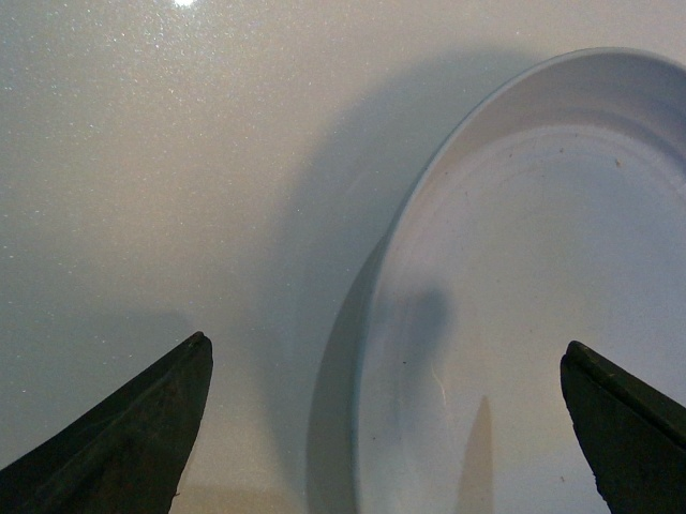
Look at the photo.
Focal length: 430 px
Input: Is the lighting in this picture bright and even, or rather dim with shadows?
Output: The lighting is rather dim, with soft shadows across the scene.
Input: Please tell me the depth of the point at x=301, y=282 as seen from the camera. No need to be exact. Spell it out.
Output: Twelve centimetres
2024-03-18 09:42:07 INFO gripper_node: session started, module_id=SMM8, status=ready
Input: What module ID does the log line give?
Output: SMM8
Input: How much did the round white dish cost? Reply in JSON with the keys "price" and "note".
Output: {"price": null, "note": "The photo doesn't show what the dish cost."}
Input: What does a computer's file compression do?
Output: It encodes data so that a file takes up less storage space.
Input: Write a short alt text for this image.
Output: A close-up from above of a pale round plate on a light, speckled surface, with two dark gripper fingers at the lower edges.
